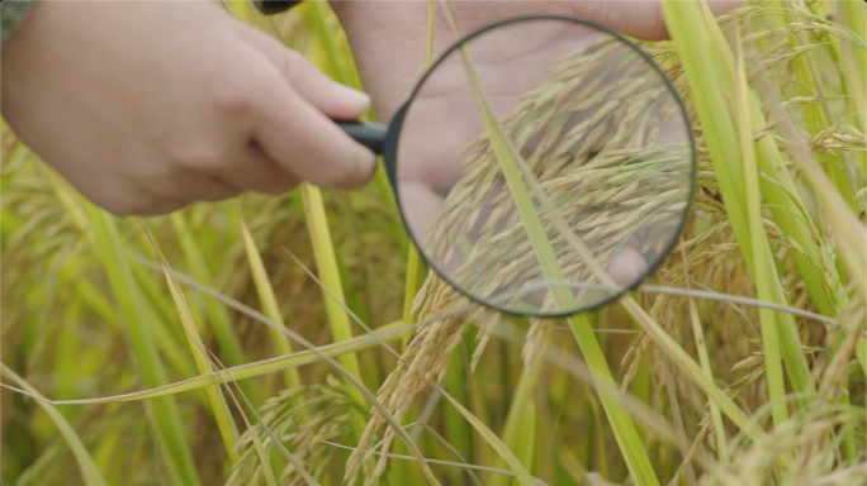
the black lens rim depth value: 7.9 in
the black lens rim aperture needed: 3.6 in
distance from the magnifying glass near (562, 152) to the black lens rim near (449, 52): 1.7 in
